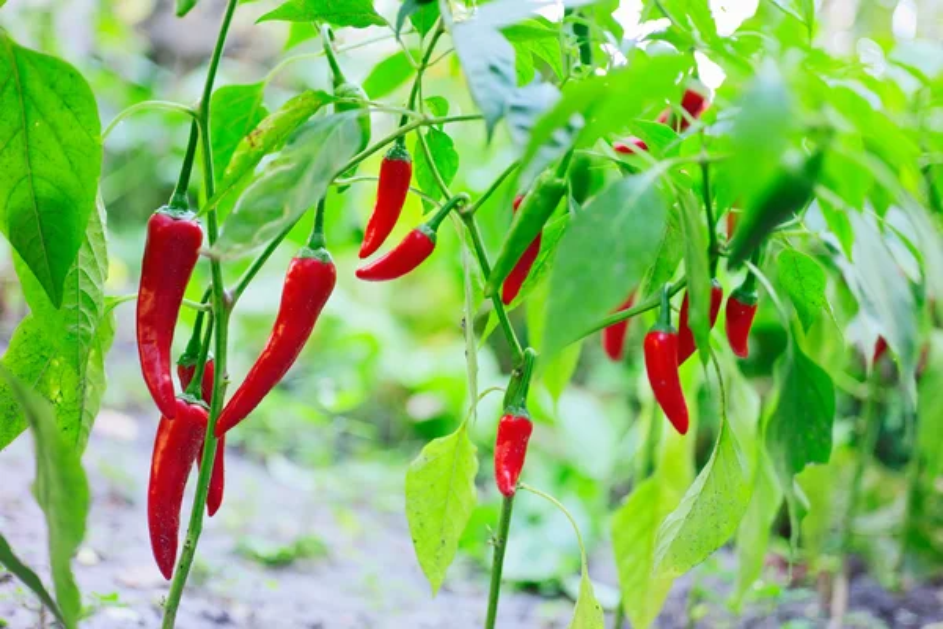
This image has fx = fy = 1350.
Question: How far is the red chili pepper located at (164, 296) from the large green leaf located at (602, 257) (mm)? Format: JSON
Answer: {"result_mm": 236}

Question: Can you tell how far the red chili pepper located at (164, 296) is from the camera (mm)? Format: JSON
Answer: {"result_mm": 617}

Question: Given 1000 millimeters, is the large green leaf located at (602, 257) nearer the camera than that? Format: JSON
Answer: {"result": true}

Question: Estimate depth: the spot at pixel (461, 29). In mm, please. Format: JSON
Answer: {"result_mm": 499}

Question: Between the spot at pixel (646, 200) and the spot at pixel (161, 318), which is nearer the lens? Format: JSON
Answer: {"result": "spot at pixel (646, 200)"}

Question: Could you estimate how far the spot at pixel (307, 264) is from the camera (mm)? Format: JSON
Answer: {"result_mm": 619}

